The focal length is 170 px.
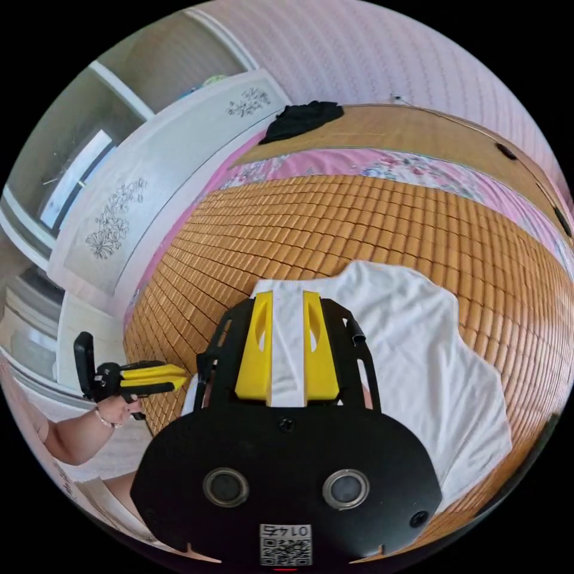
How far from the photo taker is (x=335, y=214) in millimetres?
271

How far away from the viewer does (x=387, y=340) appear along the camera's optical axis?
16.4cm

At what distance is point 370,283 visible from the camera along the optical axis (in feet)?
0.650

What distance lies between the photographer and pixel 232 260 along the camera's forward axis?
337 millimetres

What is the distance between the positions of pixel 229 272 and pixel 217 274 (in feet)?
0.123

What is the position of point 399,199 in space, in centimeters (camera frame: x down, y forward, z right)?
(-16.4, 22.8, 20.0)

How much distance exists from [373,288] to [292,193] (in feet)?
0.974

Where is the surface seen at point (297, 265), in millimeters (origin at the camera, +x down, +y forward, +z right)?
(-42, 263, 18)

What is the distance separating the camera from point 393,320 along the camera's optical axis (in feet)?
0.554

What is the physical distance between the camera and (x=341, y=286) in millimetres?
217

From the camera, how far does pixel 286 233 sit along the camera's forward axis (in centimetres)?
30.2

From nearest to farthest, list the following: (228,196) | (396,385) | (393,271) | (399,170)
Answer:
(396,385) < (393,271) < (399,170) < (228,196)

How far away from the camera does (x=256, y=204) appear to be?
40.2cm

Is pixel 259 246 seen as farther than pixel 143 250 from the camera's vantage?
No

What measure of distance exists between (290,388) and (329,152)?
0.582m

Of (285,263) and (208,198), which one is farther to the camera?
(208,198)

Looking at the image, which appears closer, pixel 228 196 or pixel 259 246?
pixel 259 246

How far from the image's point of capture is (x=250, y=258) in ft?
1.032

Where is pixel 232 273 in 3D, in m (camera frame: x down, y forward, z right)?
(-0.037, 0.320, -0.107)

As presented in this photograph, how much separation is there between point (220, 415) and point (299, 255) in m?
0.252

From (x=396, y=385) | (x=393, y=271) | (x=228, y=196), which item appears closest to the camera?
(x=396, y=385)

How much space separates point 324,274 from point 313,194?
0.202 m

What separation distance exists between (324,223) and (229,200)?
1.296ft
